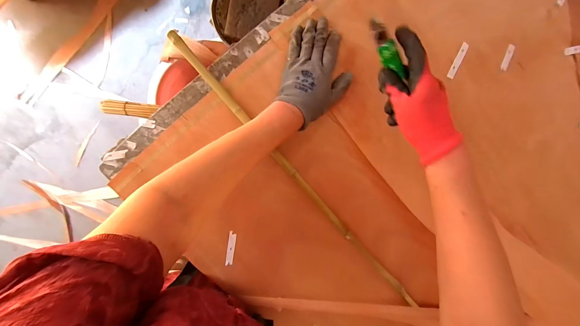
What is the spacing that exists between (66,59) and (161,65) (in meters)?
0.759

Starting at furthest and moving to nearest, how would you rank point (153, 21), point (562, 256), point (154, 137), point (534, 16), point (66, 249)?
point (153, 21), point (562, 256), point (534, 16), point (154, 137), point (66, 249)

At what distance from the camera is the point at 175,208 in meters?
0.285

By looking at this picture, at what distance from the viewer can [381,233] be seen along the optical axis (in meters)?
0.486

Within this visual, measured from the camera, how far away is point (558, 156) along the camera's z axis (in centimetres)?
51.5

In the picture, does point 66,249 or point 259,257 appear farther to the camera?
point 259,257

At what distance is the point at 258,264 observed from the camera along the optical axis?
0.485 m

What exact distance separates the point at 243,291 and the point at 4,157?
52.90 inches

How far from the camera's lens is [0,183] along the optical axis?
3.694ft

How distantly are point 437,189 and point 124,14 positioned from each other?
1.334 meters

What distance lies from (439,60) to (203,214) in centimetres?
49.1

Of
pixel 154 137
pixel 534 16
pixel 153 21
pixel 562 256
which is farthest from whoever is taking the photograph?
pixel 153 21

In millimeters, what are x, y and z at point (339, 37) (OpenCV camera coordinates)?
(85, -215, 424)

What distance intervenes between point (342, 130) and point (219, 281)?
386mm

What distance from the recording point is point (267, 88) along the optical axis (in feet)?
1.447

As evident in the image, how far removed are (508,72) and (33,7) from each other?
1.642m

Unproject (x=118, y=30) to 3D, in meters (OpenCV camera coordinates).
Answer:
(-0.735, -0.568, 1.053)

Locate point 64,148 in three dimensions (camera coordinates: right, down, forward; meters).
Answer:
(-1.032, -0.065, 1.125)

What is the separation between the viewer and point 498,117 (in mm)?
481

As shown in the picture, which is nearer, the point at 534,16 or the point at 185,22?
the point at 534,16

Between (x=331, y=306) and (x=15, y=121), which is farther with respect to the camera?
(x=15, y=121)

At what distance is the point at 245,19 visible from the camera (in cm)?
54.9

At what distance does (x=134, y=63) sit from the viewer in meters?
1.090
